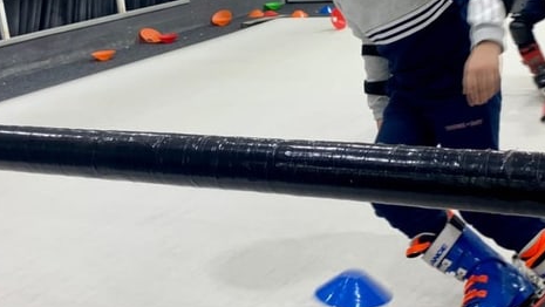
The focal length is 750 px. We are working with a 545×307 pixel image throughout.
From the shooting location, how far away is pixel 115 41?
7048mm

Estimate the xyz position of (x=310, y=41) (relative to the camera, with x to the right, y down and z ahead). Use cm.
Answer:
(34, -100, 658)

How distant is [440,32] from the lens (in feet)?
6.01

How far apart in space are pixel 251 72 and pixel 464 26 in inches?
148

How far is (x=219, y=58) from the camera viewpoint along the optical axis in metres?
6.22

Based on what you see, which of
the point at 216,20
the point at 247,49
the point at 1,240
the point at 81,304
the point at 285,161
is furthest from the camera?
the point at 216,20

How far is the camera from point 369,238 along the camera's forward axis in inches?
103

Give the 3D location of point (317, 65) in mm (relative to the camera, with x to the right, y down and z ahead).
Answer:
(335, -663, 5551)

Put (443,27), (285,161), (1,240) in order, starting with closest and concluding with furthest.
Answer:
(285,161), (443,27), (1,240)

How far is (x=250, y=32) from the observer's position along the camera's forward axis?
7472 mm

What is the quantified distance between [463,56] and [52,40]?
204 inches

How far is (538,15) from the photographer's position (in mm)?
4022

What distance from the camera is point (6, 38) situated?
20.0ft

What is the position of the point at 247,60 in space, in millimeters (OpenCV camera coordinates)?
(-194, -752, 6011)

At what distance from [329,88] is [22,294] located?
2.70 meters

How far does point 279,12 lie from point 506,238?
7324 millimetres

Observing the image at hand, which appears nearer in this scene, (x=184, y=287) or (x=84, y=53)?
(x=184, y=287)

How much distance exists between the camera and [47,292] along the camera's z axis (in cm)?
248

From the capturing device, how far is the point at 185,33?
25.6 feet

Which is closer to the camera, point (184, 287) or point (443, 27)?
point (443, 27)

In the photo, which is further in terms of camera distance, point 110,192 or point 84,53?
point 84,53

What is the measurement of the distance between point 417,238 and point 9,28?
5695mm

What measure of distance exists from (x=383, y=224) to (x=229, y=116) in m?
1.78
